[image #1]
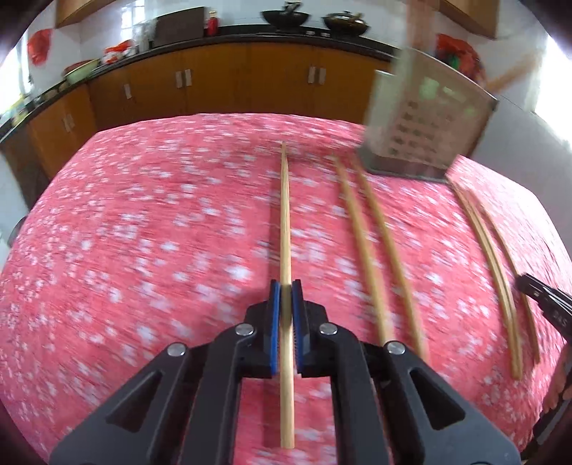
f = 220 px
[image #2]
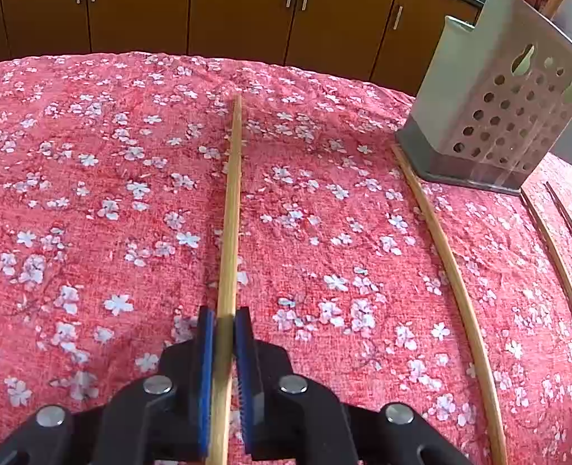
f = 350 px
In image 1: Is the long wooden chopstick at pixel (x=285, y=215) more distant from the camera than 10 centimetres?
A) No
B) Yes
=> B) Yes
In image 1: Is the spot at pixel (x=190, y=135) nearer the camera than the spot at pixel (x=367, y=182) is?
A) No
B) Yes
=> A) No
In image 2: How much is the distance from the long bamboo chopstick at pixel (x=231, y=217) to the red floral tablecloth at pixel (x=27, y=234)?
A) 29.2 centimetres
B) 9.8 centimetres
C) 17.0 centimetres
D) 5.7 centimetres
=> B) 9.8 centimetres
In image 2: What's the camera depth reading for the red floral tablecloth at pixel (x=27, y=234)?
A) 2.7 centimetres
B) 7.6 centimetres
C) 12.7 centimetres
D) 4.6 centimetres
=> C) 12.7 centimetres
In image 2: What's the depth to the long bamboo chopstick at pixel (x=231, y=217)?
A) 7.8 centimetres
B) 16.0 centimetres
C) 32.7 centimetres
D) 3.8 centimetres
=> B) 16.0 centimetres
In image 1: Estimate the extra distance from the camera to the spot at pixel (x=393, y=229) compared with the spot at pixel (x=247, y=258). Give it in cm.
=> 2.7 centimetres
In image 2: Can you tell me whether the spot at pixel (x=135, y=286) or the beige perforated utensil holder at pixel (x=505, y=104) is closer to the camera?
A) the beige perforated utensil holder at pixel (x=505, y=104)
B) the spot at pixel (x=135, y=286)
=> B) the spot at pixel (x=135, y=286)
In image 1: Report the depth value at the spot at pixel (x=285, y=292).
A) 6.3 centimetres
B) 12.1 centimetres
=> B) 12.1 centimetres
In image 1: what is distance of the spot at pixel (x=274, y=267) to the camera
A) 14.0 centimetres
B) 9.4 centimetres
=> A) 14.0 centimetres
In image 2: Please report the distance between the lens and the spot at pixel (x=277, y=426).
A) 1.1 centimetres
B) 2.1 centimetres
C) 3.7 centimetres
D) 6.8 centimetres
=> D) 6.8 centimetres
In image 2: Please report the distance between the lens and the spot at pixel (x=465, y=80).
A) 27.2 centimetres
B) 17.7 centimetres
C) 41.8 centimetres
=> B) 17.7 centimetres
